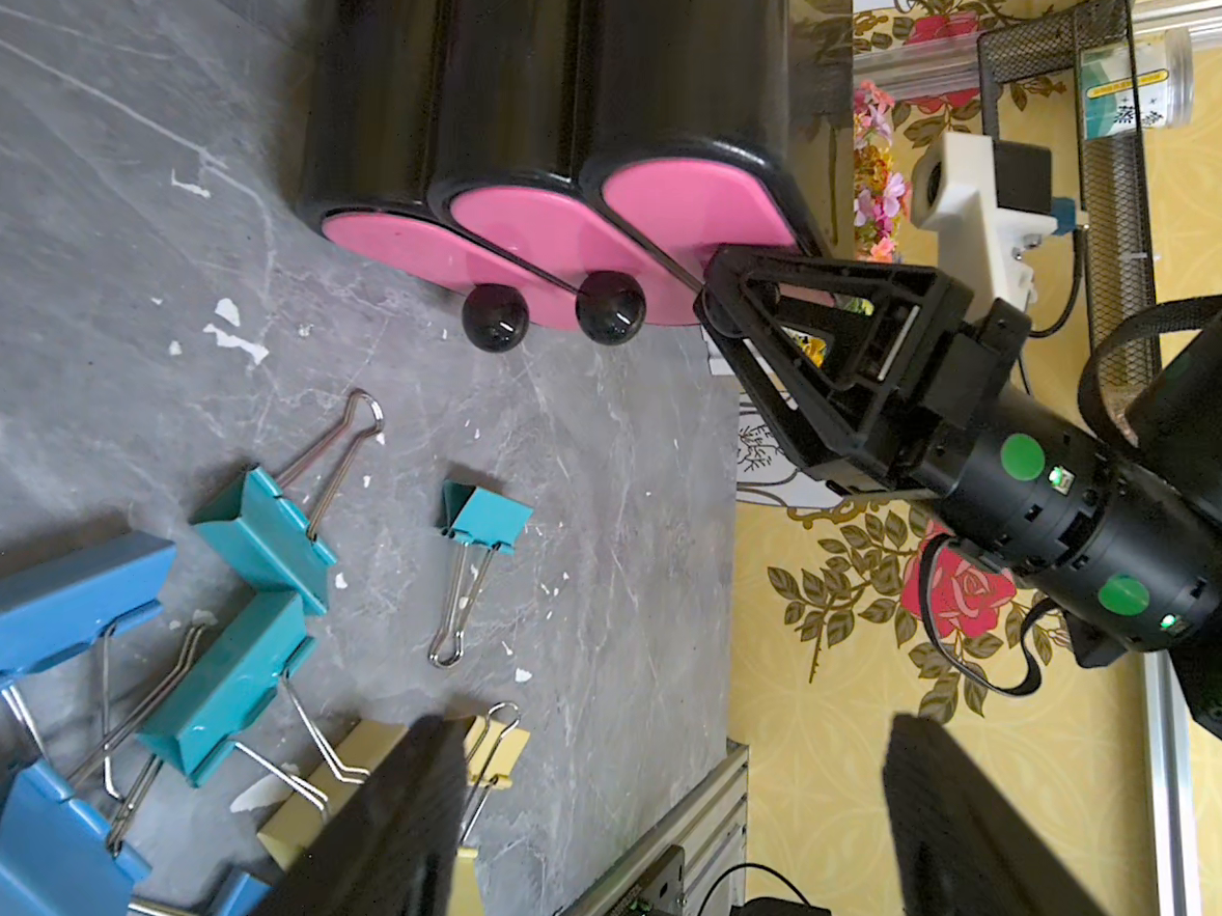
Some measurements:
Operator: To have a horizontal scan of the image reach the teal clip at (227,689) only after the black knob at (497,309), should it begin at the left or right edge?
Robot: right
Operator: Claim one: the teal clip sits left of the black knob. Claim two: the teal clip sits right of the black knob. Which claim is false, the first claim or the second claim?
Robot: the second claim
Operator: Which of the teal clip or the black knob would a ball rolled straight from the camera at constant speed hit first, if aimed at each in turn?
Robot: the teal clip
Operator: In pixel coordinates with the origin at the top-left and y increasing downward, which has the larger y value: the black knob or the teal clip?
Robot: the teal clip
